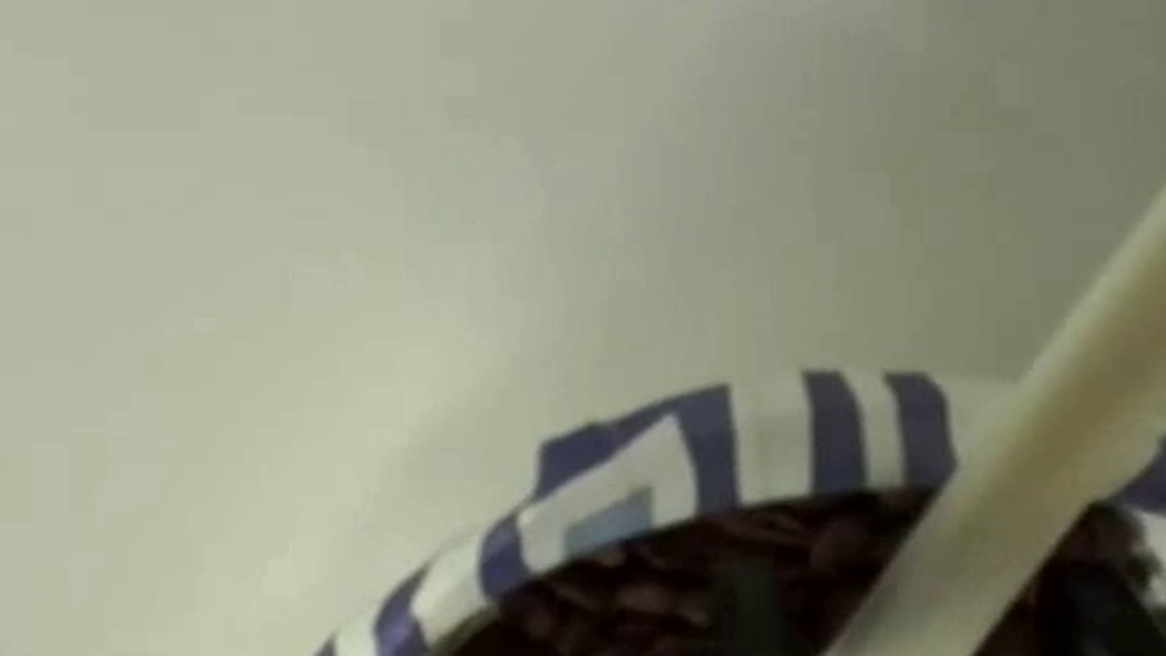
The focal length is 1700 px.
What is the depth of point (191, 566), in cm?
20.4
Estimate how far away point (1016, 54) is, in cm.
16.4
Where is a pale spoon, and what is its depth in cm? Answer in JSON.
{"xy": [1123, 348], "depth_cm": 14.8}
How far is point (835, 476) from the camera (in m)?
0.154
